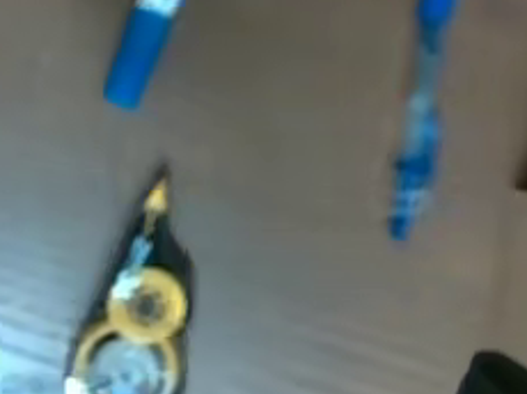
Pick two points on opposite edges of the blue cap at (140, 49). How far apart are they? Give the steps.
True size ≈ 3.7 cm
Endpoints: (118, 103), (155, 14)
Size in the image = √((155 − 118)² + (103 − 14)²) = 96 px
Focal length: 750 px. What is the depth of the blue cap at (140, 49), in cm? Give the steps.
Distance from the camera = focal length × true size / size in the image = 750 × 3.7 / 96 = 28.9 cm
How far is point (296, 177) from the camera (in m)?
0.298
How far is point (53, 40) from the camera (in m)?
0.293
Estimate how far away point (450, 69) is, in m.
0.302
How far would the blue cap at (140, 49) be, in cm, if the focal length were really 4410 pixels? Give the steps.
Distance from the camera = focal length × true size / size in the image = 4410 × 3.7 / 96 = 170.0 cm
